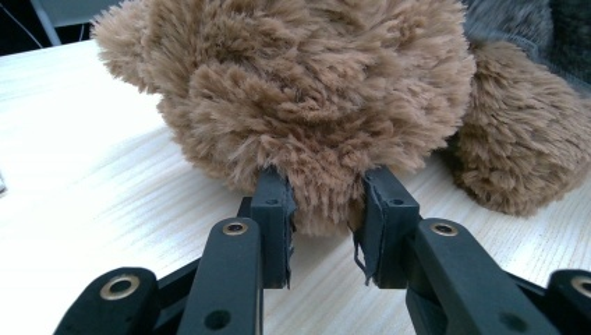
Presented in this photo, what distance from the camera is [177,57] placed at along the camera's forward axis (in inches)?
3.58

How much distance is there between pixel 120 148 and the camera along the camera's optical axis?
7.82 inches

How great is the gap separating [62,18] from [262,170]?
1.878 metres

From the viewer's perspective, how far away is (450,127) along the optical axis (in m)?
0.093

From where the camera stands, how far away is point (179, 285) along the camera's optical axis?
0.066 meters

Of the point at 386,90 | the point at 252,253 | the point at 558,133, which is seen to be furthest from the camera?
the point at 558,133

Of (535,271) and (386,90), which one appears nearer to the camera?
(386,90)

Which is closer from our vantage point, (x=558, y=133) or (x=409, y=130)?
(x=409, y=130)

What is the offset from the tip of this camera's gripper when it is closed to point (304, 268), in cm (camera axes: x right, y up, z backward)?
(-0.5, -3.8, -2.4)

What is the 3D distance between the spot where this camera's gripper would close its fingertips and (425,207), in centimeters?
8.3

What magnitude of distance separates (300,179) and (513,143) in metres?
0.117

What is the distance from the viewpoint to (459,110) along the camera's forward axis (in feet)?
0.304

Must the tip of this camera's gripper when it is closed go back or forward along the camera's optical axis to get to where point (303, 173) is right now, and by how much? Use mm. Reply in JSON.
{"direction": "back", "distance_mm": 26}

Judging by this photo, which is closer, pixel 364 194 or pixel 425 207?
pixel 364 194

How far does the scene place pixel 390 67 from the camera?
83mm

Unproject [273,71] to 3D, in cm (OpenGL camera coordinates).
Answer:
(-0.6, 2.6, -8.1)

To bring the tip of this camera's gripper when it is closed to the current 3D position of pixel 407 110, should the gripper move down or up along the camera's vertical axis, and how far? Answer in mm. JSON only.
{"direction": "up", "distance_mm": 23}

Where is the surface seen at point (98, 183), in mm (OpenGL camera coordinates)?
(-114, -9, -174)

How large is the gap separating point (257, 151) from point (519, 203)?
0.473 feet

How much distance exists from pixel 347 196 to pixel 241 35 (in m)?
0.053

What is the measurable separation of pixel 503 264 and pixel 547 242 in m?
0.031

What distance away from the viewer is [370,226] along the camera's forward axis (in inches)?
3.28

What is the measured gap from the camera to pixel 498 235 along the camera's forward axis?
154mm

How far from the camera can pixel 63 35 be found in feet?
4.815

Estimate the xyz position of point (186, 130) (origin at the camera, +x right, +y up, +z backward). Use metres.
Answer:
(-0.037, 0.013, -0.102)

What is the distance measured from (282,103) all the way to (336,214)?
3.5 centimetres

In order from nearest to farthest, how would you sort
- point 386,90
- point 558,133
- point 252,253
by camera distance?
point 252,253, point 386,90, point 558,133
